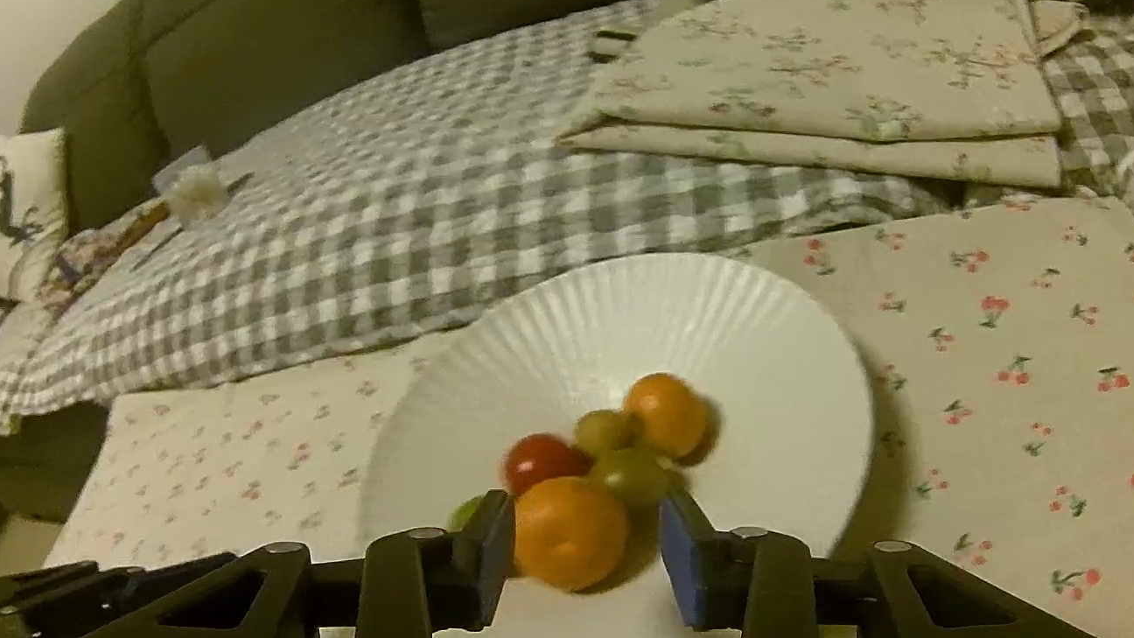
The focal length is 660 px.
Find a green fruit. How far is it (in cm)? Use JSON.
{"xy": [603, 431], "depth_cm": 27.0}
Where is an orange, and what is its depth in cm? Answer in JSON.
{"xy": [569, 522], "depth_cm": 21.9}
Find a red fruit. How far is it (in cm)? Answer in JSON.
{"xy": [535, 459], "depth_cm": 25.8}
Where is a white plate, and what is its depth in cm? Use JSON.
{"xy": [564, 348], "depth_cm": 31.9}
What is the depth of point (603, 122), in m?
0.387
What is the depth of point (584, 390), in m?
0.309
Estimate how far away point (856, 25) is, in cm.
38.8
